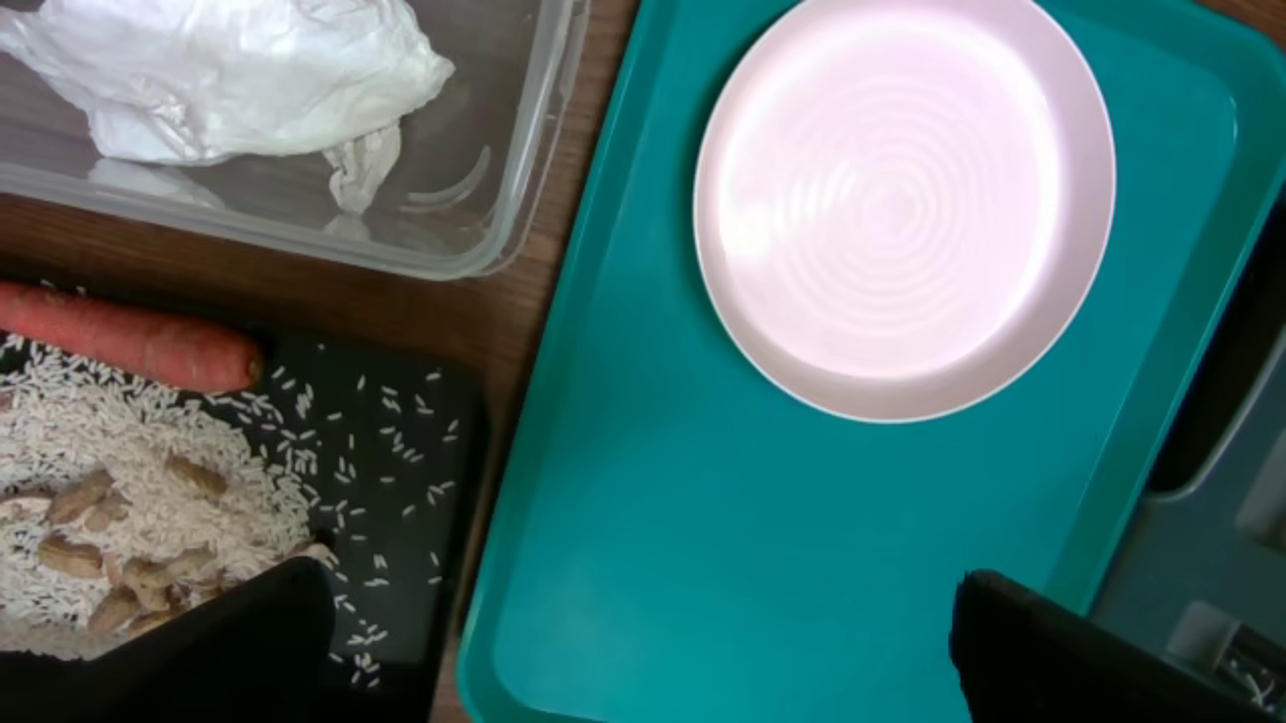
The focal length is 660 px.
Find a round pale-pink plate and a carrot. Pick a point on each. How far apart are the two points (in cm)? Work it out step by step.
Round pale-pink plate: pixel (909, 163), depth ~ 28.6 cm
Carrot: pixel (175, 350), depth ~ 24.4 cm
Gap in the image plane ~ 30.4 cm
Depth gap = 28.6 - 24.4 = 4.2 cm
Total distance = sqrt(gap in the image plane**2 + depth gap**2) = sqrt(30.4**2 + 4.2**2) = 30.7 cm
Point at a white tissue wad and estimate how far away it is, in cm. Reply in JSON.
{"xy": [207, 81], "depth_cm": 21.8}
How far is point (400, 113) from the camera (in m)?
0.237
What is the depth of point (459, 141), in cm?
26.1
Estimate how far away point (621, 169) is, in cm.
27.2
